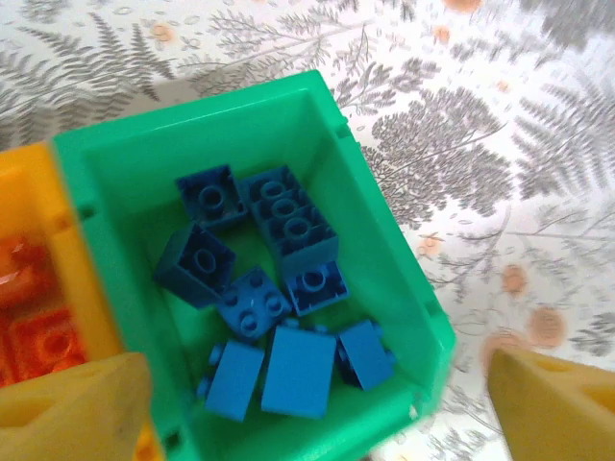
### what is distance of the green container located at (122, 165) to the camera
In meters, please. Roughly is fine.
0.17 m

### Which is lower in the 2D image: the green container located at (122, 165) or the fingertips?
the fingertips

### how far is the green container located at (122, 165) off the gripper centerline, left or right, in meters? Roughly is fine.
left by 0.09 m

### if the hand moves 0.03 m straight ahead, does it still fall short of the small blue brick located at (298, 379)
yep

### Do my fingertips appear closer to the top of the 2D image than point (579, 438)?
yep

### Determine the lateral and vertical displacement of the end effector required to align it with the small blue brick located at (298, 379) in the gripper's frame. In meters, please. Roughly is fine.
left by 0.01 m and down by 0.07 m

